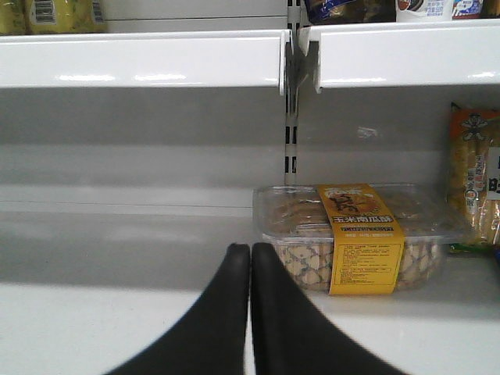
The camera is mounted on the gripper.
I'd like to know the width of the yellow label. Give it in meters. 0.074m.
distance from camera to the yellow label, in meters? 0.417m.
